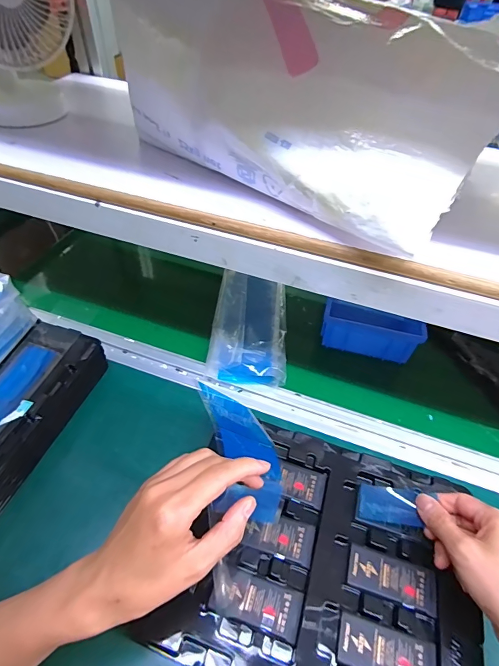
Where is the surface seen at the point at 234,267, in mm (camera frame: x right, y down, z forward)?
(-15, -65, 380)

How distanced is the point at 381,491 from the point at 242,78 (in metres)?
0.405

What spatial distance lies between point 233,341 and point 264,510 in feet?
0.751

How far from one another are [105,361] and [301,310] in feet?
0.962

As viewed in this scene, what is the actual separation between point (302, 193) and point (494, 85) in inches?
6.01

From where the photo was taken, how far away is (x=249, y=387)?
505mm

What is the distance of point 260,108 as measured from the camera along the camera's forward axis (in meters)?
0.310

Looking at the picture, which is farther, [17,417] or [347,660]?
[17,417]

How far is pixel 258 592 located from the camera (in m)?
0.330

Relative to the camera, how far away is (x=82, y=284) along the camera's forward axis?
795 millimetres

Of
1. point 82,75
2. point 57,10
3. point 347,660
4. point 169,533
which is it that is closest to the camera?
point 169,533

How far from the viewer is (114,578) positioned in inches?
9.68

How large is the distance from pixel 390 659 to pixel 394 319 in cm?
41.3

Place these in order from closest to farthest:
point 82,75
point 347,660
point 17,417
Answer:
point 347,660
point 17,417
point 82,75

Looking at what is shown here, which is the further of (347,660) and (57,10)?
(57,10)

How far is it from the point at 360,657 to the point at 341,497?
12.5 centimetres

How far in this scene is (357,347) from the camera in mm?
528

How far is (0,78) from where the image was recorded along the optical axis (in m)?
0.459

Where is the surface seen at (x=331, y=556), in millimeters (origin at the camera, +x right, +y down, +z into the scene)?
(76, 207, 352)

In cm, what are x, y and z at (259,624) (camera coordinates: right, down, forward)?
(0.8, 24.1, 31.6)

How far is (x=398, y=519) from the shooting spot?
37.4 cm

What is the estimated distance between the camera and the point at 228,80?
0.313 metres

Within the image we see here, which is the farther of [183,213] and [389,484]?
[389,484]
